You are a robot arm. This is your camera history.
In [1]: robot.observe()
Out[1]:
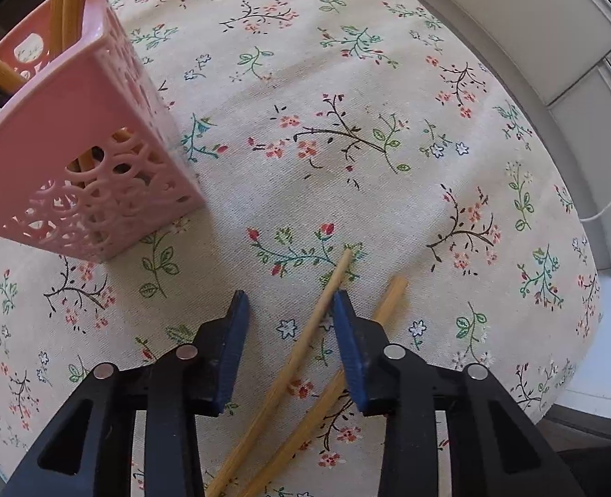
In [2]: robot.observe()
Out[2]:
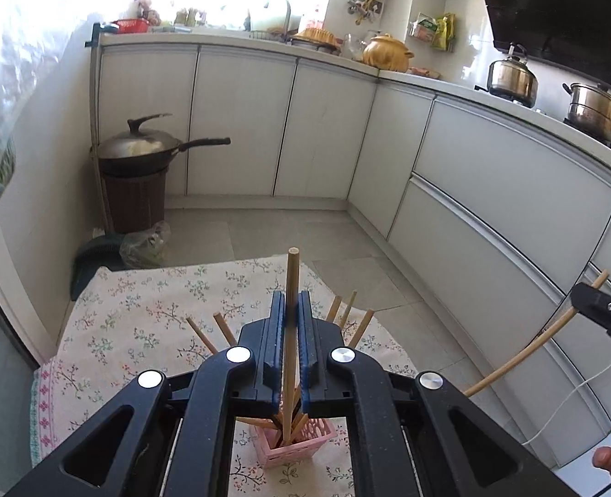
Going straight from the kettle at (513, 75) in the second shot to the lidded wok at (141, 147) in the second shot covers 1342 mm.
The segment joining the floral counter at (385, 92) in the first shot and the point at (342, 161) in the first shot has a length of 58 mm.
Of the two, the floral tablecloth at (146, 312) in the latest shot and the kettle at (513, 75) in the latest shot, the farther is the kettle.
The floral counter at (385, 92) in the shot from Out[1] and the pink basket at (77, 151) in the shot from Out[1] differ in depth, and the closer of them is the pink basket.
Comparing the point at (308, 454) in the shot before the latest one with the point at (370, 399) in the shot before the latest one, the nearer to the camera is the point at (370, 399) in the shot before the latest one.
